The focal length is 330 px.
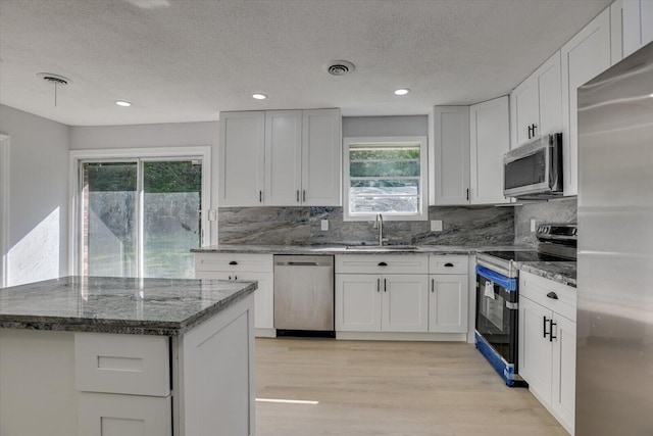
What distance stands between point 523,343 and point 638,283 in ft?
4.84

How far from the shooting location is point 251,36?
208 cm

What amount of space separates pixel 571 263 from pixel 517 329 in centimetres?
57

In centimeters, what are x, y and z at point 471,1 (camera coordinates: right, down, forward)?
(78, -116, 176)

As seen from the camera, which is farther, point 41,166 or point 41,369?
point 41,166

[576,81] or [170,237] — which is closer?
[576,81]

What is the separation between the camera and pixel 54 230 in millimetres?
3992

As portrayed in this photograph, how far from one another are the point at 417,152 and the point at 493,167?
88cm

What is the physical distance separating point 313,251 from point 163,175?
2290 millimetres

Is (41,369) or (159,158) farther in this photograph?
(159,158)

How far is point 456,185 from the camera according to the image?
3418mm

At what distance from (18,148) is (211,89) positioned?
240 cm

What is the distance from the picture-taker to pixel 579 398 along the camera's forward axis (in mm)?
1296

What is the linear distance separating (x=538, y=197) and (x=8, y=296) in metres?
3.30

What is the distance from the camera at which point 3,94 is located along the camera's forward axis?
3.08 meters

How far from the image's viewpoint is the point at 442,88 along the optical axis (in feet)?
9.67

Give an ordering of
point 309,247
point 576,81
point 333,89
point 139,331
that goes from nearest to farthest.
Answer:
point 139,331
point 576,81
point 333,89
point 309,247

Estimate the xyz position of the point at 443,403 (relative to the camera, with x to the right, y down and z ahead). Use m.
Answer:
(0.76, 1.21, 2.14)

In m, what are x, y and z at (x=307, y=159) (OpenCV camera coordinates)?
(-0.20, -0.63, 3.54)

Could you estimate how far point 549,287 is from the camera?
191cm

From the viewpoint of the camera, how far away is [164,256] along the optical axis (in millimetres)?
4086

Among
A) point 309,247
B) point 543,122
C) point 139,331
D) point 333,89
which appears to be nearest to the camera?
point 139,331

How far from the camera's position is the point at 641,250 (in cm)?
97
